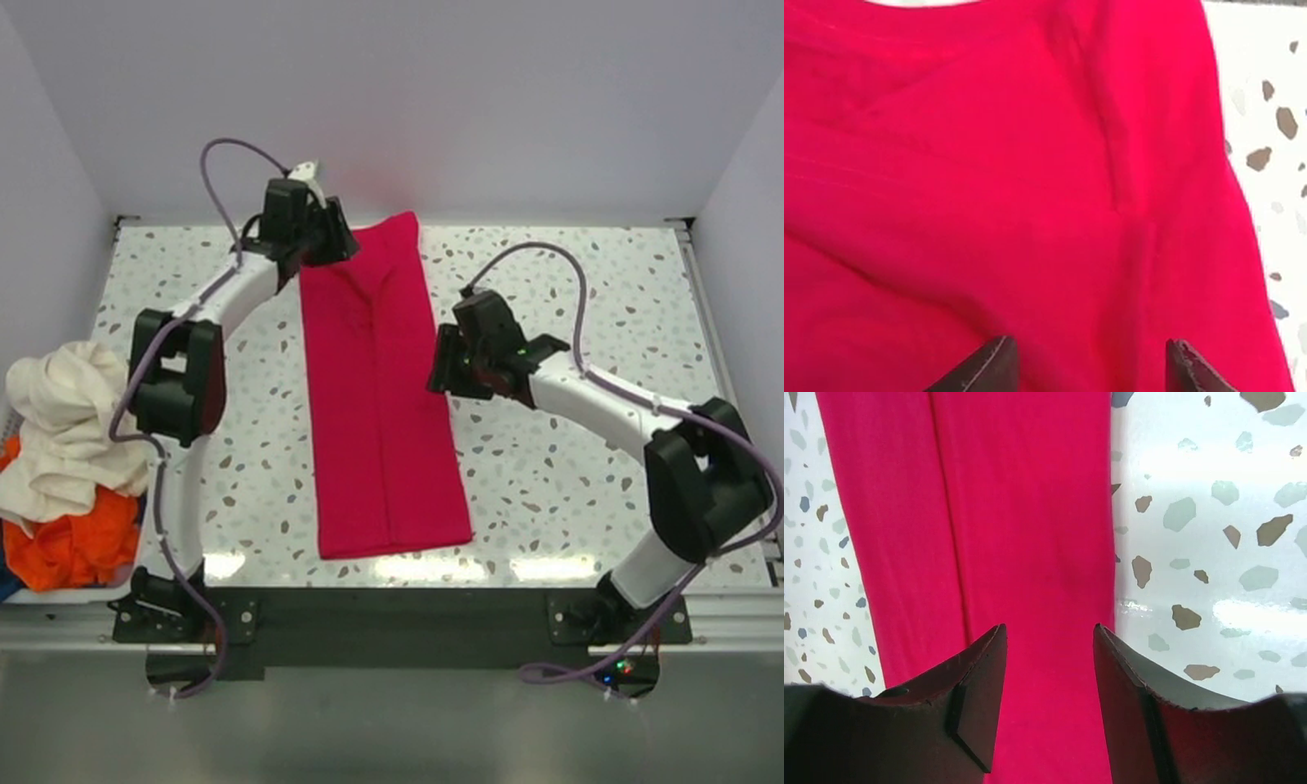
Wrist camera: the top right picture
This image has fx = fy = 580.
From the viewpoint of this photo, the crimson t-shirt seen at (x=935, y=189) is 23.3 cm away.
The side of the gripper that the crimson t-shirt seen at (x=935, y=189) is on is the left.
